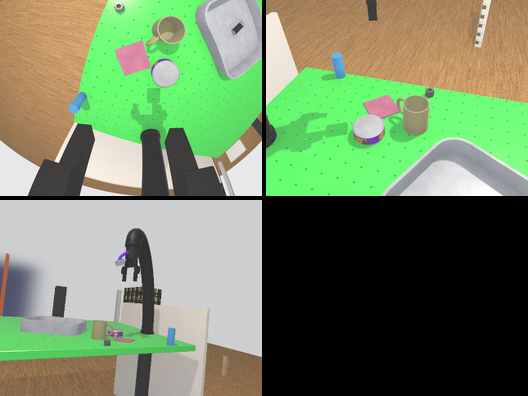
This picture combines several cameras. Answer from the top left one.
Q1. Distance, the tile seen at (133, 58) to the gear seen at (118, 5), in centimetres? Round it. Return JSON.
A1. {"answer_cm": 17}

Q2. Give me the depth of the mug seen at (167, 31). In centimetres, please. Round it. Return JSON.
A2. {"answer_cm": 30}

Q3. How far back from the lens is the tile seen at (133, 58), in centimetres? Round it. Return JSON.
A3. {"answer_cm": 34}

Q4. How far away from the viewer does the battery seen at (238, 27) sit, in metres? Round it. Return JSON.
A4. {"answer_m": 0.24}

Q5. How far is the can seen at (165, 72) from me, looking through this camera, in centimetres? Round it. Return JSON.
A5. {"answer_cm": 33}

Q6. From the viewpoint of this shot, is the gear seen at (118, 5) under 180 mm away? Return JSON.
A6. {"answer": false}

